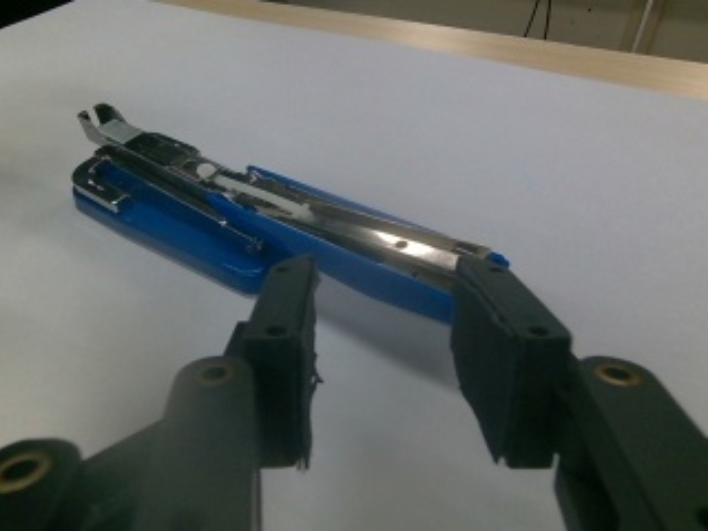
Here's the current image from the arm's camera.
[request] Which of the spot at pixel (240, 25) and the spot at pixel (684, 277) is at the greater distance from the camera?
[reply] The spot at pixel (240, 25)
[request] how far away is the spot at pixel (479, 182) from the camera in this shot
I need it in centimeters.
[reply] Approximately 23.1 cm
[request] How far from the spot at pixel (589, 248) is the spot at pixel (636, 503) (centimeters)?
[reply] Approximately 16.3 cm
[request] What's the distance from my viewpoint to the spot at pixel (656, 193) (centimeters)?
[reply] Approximately 21.6 cm
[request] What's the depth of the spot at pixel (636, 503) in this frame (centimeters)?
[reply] Approximately 5.0 cm
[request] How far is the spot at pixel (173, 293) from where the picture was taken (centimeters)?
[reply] Approximately 19.5 cm
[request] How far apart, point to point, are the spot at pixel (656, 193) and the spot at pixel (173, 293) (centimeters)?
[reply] Approximately 21.4 cm
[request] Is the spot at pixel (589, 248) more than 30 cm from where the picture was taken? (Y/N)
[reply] N
